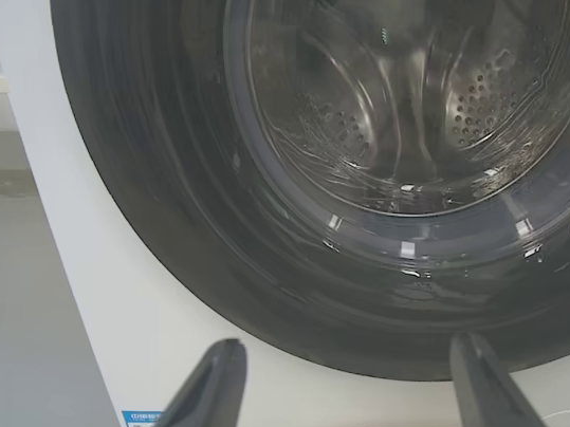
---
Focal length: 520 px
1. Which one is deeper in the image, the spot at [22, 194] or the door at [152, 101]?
Out of the door at [152, 101] and the spot at [22, 194], the one further from the camera is the spot at [22, 194].
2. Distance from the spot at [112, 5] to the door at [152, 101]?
The actual distance between the door at [152, 101] and the spot at [112, 5] is close to 5.7 centimeters.
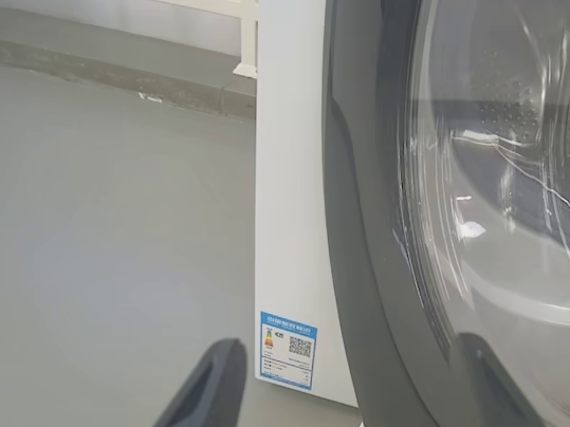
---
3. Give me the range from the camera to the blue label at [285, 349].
Relative to the camera, the blue label at [285, 349] sits at a depth of 58.3 centimeters.
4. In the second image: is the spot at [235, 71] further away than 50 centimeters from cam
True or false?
True.
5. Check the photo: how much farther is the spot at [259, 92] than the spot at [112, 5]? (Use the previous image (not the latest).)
Relative to the spot at [112, 5], the spot at [259, 92] is further back by 7.1 centimeters.
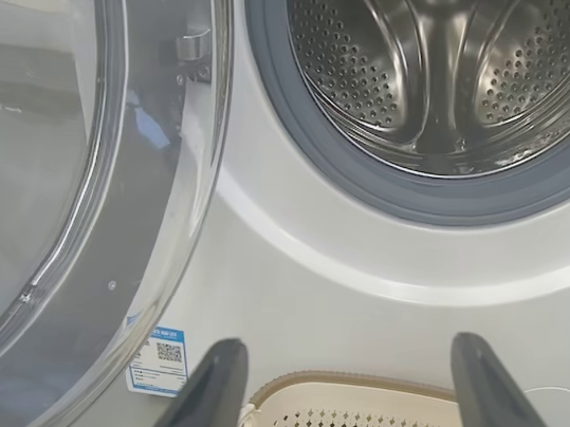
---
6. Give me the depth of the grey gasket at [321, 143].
The camera sees the grey gasket at [321, 143] at a depth of 43.2 centimeters.
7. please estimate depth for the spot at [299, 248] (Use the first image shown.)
The camera sees the spot at [299, 248] at a depth of 40.4 centimeters.
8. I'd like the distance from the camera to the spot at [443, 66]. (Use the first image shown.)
Looking through the camera, the spot at [443, 66] is about 39.9 centimeters away.
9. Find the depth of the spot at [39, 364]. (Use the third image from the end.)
The spot at [39, 364] is at a depth of 75.3 centimeters.
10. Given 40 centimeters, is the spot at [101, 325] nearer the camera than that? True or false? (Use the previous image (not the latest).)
False.
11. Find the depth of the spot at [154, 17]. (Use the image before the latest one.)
From the look of it, the spot at [154, 17] is 131.1 centimeters from the camera.
